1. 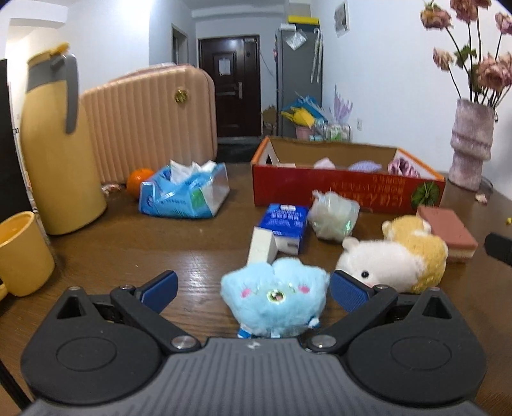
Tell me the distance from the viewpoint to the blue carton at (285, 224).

Approximately 0.279 metres

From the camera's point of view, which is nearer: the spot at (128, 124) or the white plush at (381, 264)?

The white plush at (381, 264)

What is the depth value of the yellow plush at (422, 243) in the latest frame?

Approximately 0.183 metres

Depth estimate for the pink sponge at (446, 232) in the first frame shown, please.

Approximately 0.235 metres

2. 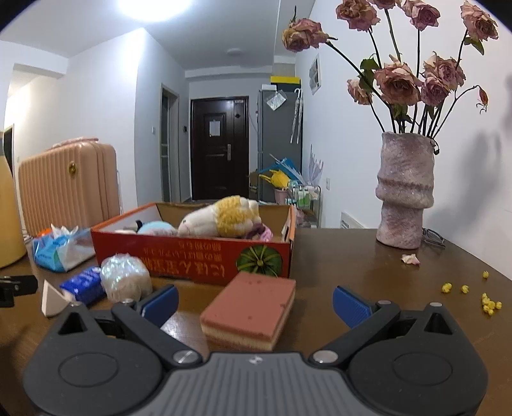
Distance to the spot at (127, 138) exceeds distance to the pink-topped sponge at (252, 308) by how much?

Approximately 2.099 metres

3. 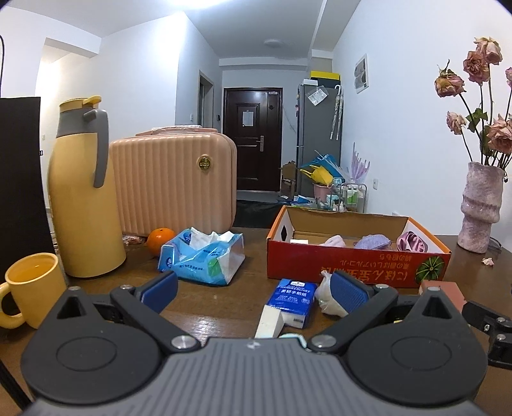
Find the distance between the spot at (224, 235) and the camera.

Approximately 0.409 metres

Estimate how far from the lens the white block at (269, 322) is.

Approximately 0.241 metres

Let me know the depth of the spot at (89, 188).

Approximately 0.312 metres

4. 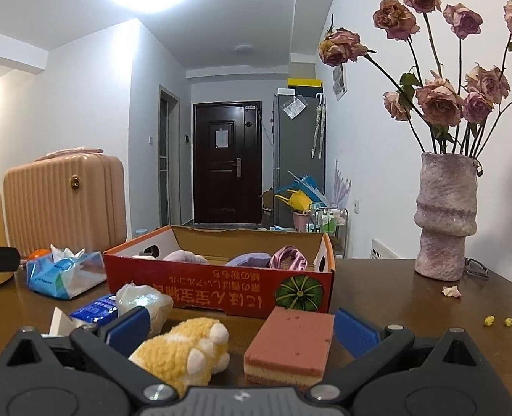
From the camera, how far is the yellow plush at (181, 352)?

Approximately 0.178 metres

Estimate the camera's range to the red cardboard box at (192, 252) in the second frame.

Approximately 0.304 metres

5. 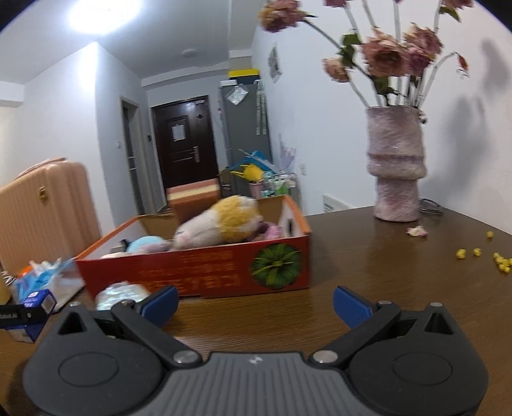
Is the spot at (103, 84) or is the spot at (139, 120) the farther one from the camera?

The spot at (139, 120)

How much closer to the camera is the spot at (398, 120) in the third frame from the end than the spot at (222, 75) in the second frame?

2.583 metres

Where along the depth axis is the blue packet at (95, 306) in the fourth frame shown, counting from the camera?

Approximately 0.293 metres

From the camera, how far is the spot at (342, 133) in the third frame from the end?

Approximately 2.686 metres

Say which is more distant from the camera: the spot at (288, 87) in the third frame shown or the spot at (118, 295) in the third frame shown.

The spot at (288, 87) in the third frame shown

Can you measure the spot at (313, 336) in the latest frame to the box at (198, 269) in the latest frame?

Approximately 0.146 metres

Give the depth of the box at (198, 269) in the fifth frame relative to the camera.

Approximately 0.265 metres

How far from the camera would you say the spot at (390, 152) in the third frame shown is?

Approximately 1.455 metres

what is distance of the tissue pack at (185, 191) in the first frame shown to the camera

Approximately 0.340 metres

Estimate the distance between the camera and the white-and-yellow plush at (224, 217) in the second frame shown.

Approximately 0.334 metres

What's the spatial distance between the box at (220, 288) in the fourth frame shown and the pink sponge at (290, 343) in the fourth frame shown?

Approximately 0.135 metres

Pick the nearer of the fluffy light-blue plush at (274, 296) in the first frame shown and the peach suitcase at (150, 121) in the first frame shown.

The fluffy light-blue plush

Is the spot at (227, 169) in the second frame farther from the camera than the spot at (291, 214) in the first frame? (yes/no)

Yes

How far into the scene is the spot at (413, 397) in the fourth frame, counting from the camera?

Approximately 0.045 metres

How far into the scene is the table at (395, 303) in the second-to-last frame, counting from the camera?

Approximately 0.373 metres

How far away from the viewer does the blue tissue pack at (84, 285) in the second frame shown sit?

Approximately 0.247 metres

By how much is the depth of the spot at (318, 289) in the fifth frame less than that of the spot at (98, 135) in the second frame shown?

2.005 metres

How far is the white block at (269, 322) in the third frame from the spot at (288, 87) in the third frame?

Approximately 4.699 metres

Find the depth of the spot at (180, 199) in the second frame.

Approximately 4.048 metres

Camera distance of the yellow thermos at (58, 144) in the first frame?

Approximately 0.253 metres

